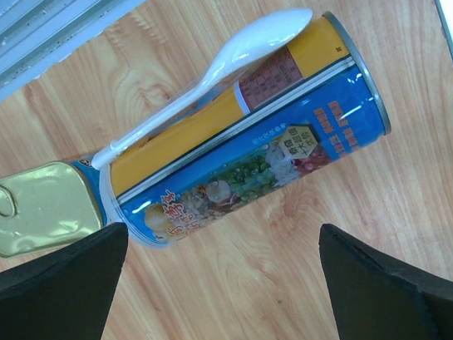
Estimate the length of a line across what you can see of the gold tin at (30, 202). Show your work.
Real size ≈ 5.2 cm
Opposite edges: (22, 172), (44, 248)
Size in pixels = √((44 - 22)² + (248 - 172)²) = 79 px
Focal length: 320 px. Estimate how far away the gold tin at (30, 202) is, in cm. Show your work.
Depth = focal length × real size / size in pixels = 320 × 5.2 / 79 = 21.1 cm
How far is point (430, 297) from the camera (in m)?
0.07
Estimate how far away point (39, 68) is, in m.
0.23
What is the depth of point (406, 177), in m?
0.20
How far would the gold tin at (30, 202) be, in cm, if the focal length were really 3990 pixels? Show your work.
Depth = focal length × real size / size in pixels = 3990 × 5.2 / 79 = 262.6 cm
